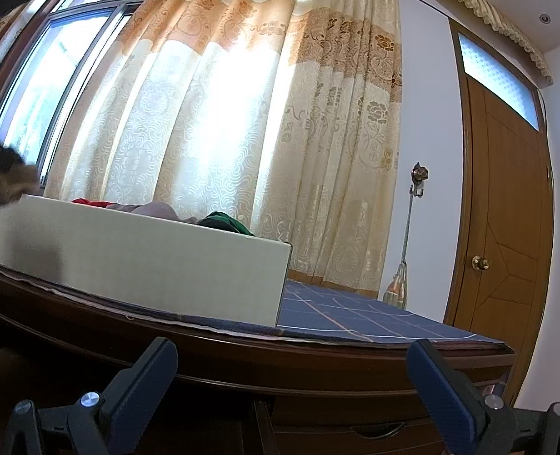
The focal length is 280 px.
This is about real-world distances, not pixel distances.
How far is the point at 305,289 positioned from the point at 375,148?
0.50 meters

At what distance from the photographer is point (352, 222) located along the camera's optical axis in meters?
0.83

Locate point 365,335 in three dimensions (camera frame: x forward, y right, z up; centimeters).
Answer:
(29.0, 9.7, -12.2)

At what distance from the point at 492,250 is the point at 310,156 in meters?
0.91

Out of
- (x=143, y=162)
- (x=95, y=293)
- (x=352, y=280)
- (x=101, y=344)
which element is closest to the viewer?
(x=101, y=344)

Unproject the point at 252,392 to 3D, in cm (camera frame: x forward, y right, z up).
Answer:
(22.3, -2.7, -14.9)

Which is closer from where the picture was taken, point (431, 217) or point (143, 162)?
point (143, 162)

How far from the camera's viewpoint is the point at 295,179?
31.28 inches

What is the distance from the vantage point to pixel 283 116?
804 millimetres

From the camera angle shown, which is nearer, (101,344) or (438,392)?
(438,392)

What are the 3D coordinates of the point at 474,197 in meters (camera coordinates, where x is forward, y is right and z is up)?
(0.970, 0.818, 0.152)

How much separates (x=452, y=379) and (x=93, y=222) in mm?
289

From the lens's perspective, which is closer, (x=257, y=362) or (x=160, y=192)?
(x=257, y=362)

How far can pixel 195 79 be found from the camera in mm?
758

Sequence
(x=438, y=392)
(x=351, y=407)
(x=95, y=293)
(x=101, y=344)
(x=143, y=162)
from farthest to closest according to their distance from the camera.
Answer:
(x=143, y=162), (x=351, y=407), (x=95, y=293), (x=101, y=344), (x=438, y=392)

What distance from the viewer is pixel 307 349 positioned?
22.8 cm

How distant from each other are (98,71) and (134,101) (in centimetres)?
23.9

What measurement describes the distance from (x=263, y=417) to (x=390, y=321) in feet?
0.97

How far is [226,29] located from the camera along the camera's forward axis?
2.624ft

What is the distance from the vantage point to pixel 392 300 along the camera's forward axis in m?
0.85

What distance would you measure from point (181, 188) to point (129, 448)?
2.532 ft

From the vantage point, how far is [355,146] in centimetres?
81.4

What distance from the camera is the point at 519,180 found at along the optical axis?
1.04m
